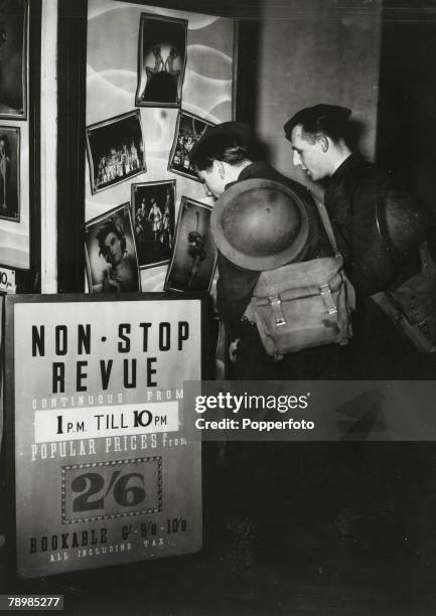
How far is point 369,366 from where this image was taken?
263cm

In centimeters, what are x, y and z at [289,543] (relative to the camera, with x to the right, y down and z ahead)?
(27, 90, 258)

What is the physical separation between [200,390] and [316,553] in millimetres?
764

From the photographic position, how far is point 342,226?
2.59 m

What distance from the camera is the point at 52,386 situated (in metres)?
2.36

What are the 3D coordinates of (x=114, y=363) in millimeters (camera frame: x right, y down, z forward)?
(-375, 202, 2432)

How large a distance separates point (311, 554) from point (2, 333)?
1424mm

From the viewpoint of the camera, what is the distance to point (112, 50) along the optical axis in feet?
7.95

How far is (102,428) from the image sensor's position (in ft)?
7.97

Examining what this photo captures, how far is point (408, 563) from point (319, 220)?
4.42ft

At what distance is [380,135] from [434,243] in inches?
18.4

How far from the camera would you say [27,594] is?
2352 millimetres

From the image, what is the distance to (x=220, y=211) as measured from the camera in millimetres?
2561

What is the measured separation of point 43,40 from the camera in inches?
92.2

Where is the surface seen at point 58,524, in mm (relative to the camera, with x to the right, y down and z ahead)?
(-556, 758, 2350)

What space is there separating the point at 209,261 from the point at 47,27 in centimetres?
101

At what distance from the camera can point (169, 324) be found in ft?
8.18

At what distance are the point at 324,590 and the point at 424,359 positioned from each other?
0.95 meters
